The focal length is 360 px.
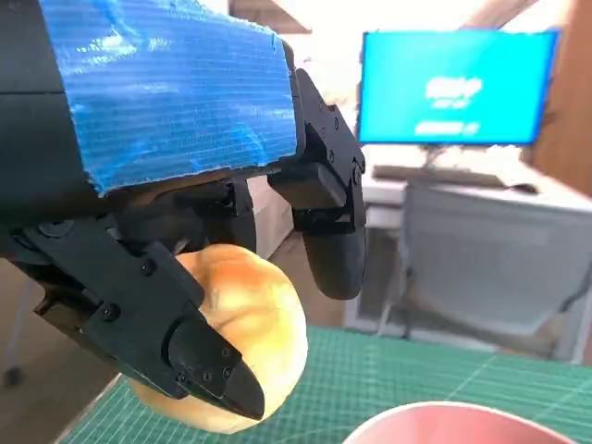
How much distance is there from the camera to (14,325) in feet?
4.193

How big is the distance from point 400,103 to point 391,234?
1.369 ft

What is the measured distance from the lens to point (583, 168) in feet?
10.318

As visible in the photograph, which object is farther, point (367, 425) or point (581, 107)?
point (581, 107)

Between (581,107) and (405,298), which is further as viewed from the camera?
(581,107)

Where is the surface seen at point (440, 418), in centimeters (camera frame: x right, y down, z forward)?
(9.8, 13.0, 24.1)

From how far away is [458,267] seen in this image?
96.2 centimetres

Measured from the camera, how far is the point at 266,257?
2161 mm

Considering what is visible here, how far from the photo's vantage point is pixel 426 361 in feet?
1.404

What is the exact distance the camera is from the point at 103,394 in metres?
0.347

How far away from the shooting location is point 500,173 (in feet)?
4.225

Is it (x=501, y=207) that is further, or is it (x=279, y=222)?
(x=279, y=222)

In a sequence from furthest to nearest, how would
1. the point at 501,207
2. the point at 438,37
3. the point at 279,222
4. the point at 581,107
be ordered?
the point at 581,107
the point at 279,222
the point at 438,37
the point at 501,207

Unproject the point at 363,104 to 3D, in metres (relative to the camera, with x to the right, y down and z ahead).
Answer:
(0.217, -0.383, 1.153)

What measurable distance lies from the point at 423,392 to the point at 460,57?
105.6 cm

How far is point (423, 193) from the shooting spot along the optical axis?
0.926 metres

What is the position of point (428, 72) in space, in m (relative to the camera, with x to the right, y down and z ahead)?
(0.413, -0.468, 1.111)

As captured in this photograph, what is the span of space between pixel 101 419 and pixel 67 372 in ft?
4.010

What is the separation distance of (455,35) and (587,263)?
729 millimetres

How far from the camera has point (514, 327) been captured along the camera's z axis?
3.052ft

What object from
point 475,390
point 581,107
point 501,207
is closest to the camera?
point 475,390

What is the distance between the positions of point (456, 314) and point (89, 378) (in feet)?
4.133

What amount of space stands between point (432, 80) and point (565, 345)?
0.825 m
